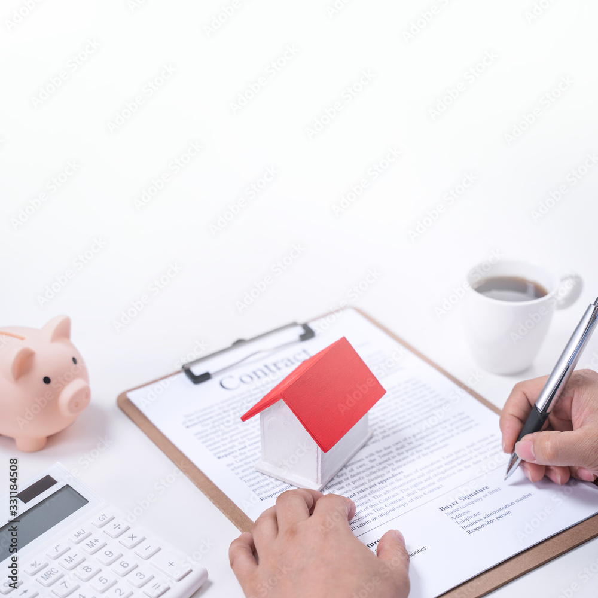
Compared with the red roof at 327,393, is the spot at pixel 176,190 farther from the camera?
yes
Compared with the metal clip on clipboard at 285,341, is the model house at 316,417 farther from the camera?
no
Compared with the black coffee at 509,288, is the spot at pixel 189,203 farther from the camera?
yes
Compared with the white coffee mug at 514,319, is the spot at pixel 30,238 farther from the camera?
yes
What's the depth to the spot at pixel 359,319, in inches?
It's about 31.9 in away.
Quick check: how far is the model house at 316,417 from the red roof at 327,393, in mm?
20 mm
